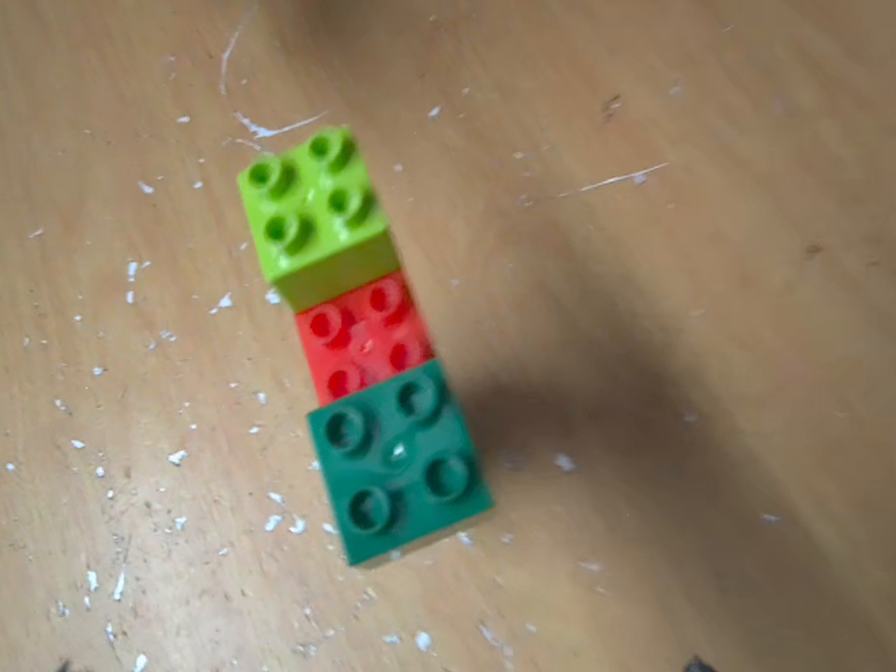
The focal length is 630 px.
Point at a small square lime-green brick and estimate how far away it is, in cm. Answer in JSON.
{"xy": [320, 227], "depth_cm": 15.2}
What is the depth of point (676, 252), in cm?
29.9
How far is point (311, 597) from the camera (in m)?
0.270
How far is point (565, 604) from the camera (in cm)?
25.5
